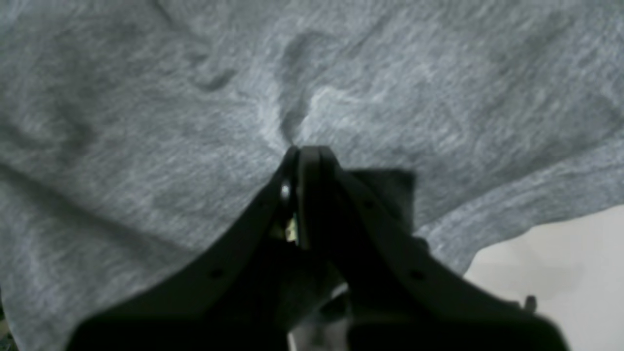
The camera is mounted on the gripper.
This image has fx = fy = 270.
[INFO] distant one of the surface at (596, 309), the surface at (232, 266): The surface at (596, 309).
[INFO] the surface at (542, 268) depth: 115 millimeters.
[INFO] depth reading for the surface at (618, 228): 109 millimeters.
